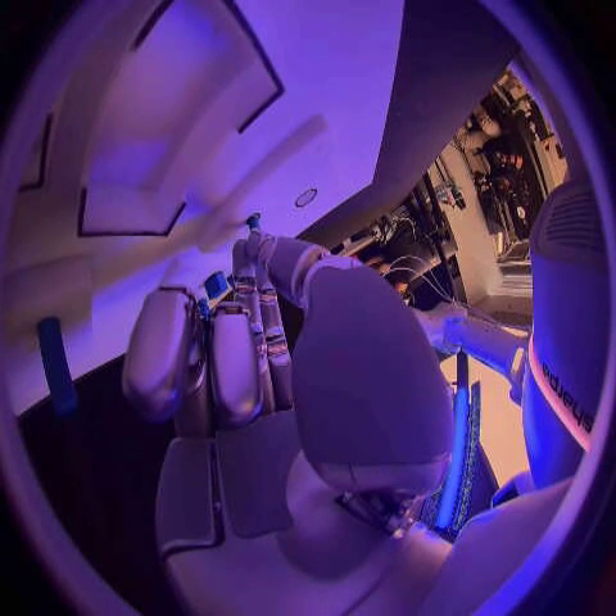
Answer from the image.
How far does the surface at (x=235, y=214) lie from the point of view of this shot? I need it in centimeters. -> 10.9 cm
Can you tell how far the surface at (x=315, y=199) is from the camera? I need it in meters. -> 0.165 m
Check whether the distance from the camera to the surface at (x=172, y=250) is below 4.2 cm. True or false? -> false
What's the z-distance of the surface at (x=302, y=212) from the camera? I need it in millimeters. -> 175 mm
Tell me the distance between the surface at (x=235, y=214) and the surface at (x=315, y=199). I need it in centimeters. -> 9.0 cm
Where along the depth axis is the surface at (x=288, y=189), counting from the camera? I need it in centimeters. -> 12.1 cm
